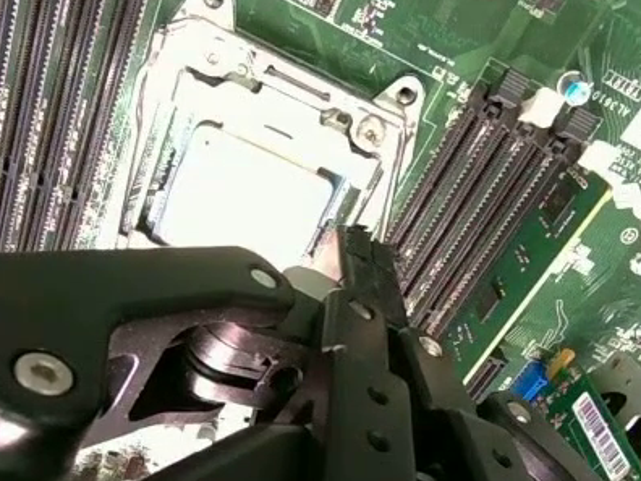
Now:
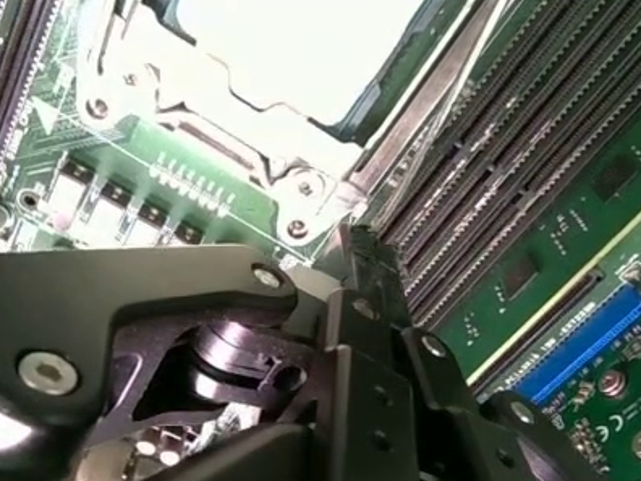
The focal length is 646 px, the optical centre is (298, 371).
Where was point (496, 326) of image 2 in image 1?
hidden
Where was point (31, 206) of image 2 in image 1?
hidden
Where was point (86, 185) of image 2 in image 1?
hidden
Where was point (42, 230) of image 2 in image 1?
hidden
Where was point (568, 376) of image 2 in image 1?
hidden
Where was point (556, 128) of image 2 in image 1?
[444, 266]
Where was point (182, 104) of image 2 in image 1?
hidden
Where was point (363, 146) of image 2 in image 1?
hidden
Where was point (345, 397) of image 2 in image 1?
on the gripper
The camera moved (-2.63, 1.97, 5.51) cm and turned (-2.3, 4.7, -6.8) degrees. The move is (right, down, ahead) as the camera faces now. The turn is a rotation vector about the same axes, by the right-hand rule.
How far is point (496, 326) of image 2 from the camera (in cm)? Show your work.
In image 1: hidden, so can't triangulate
Estimated depth ≈ 15.5 cm
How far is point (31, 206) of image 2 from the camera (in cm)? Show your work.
In image 1: hidden, so can't triangulate
Estimated depth ≈ 16.6 cm
